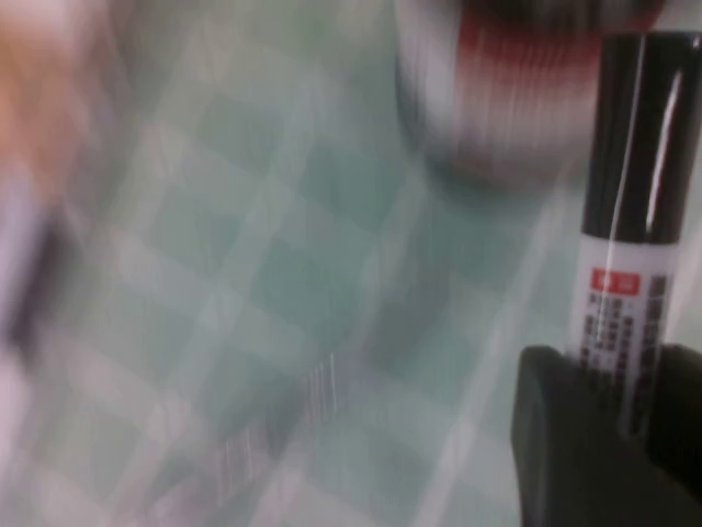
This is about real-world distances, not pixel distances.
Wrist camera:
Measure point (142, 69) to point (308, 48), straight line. 7 cm
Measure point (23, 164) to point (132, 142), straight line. 4 cm
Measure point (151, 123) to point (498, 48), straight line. 15 cm
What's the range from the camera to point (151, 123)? 26 cm
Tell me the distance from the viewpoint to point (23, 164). 26 cm
